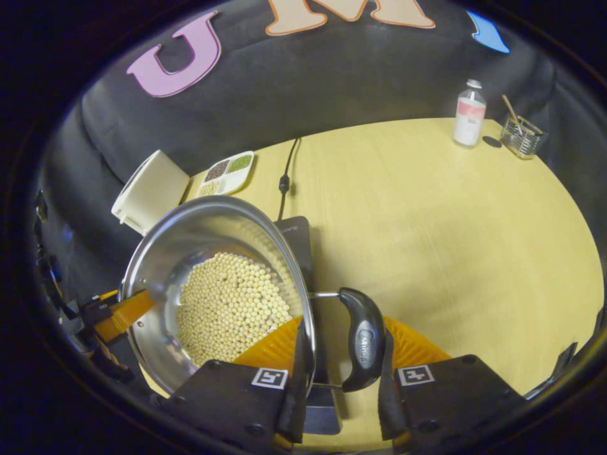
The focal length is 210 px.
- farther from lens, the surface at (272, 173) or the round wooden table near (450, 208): the surface at (272, 173)
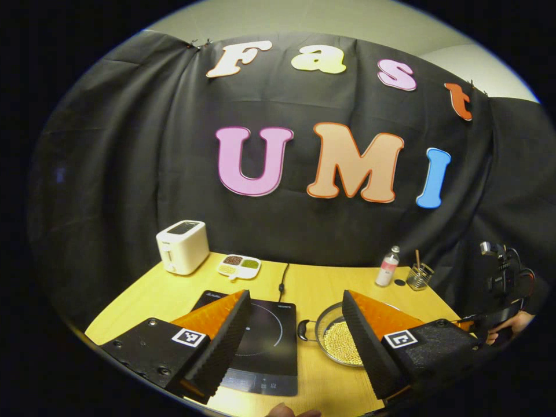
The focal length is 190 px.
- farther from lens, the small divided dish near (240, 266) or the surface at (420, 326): the small divided dish near (240, 266)
